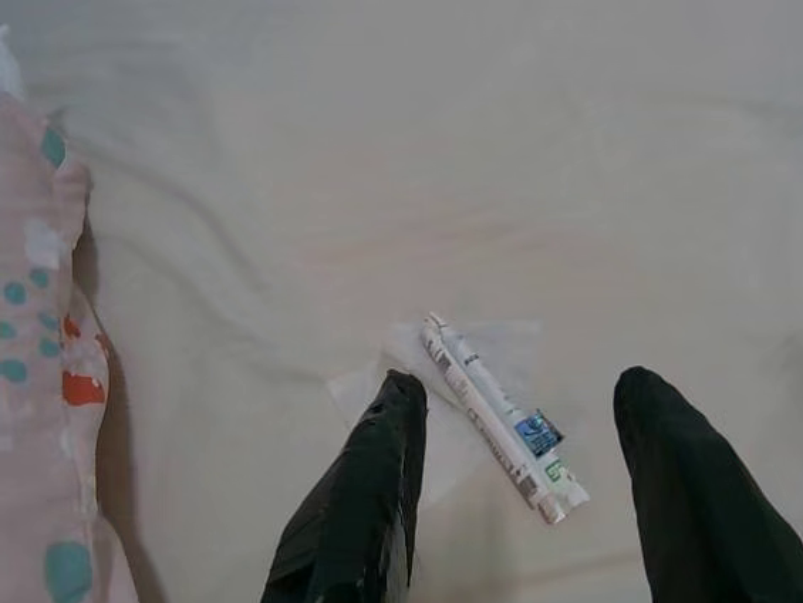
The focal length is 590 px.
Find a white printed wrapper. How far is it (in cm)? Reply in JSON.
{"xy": [522, 440], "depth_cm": 34.4}
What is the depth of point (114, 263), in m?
0.453
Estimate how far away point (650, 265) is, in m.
0.390
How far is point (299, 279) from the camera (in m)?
0.425
